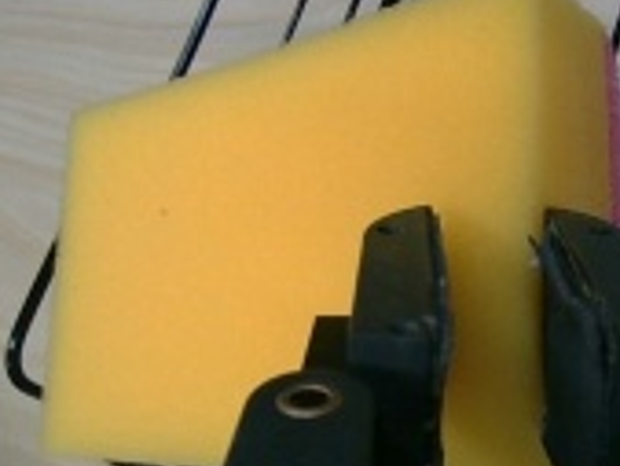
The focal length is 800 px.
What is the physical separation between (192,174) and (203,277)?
0.077 feet

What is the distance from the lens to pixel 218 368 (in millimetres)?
142

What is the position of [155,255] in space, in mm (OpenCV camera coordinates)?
(-30, 4, 167)

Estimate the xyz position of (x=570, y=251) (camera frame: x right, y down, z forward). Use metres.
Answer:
(0.029, 0.002, 0.086)

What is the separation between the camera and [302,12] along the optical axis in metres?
0.262

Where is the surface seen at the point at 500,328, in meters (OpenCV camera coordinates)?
(0.023, 0.012, 0.095)

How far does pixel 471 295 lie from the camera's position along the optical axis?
0.327 ft

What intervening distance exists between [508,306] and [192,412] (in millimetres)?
71

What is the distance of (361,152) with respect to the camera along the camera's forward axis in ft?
0.414

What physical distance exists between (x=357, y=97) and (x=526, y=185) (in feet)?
0.132

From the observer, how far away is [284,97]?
0.480 feet

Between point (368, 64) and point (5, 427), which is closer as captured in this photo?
point (368, 64)

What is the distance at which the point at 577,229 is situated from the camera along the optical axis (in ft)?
0.300

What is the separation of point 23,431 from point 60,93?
135 mm

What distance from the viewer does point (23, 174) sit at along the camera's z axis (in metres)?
0.327

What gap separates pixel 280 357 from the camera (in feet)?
0.422

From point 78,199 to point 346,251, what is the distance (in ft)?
0.282

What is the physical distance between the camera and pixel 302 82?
0.143m

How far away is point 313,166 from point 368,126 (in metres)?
0.013
